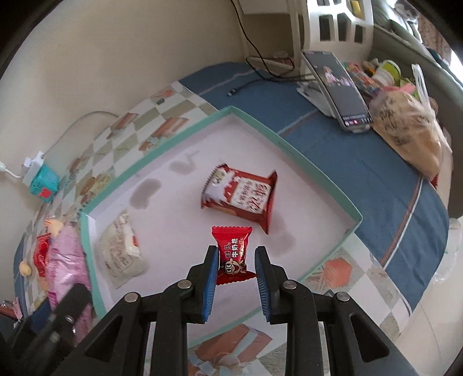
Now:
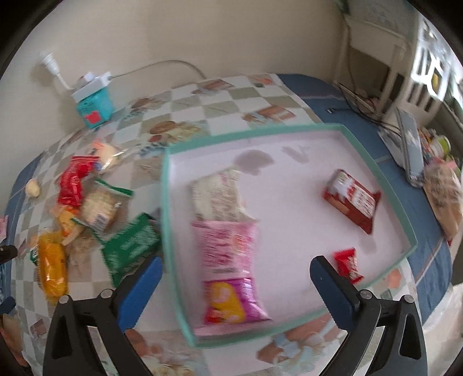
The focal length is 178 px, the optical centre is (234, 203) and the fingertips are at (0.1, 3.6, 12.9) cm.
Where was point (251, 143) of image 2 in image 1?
[142, 176]
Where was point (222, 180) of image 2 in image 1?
[115, 227]
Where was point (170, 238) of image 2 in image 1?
[96, 294]
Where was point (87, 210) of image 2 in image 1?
[54, 280]
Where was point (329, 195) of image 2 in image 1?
[207, 203]
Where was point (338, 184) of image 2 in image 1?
[211, 187]
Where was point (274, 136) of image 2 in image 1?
[162, 156]
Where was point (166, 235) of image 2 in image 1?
[94, 293]
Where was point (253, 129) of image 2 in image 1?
[143, 159]
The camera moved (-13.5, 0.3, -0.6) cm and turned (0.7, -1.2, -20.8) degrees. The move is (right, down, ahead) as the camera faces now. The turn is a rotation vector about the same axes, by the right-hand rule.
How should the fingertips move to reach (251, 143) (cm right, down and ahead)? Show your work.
In image 1: (142, 176)
Lens distortion: too large to triangulate
Estimated depth ~ 24.7 cm
Right of the camera ~ 2.4 cm
Down from the camera ~ -8.7 cm
Offset = (right, down, depth) - fingertips = (2.4, -8.7, 24.7) - (0.1, 3.6, 12.9) = (2.3, -12.3, 11.8) cm
Between the fingers? no
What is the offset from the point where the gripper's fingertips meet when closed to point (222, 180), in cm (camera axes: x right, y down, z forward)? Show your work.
In image 1: (115, 227)
Lens distortion: too large to triangulate
Estimated depth ~ 19.6 cm
Right of the camera = (x - centre x) * depth / focal length = (222 - 234) * 19.6 / 178 = -1.3 cm
Down from the camera = (y - centre y) * depth / focal length = (180 - 203) * 19.6 / 178 = -2.5 cm
Offset = (right, down, depth) - fingertips = (-1.3, -2.5, 19.6) - (0.1, 3.6, 12.9) = (-1.4, -6.1, 6.7) cm
Between the fingers? no
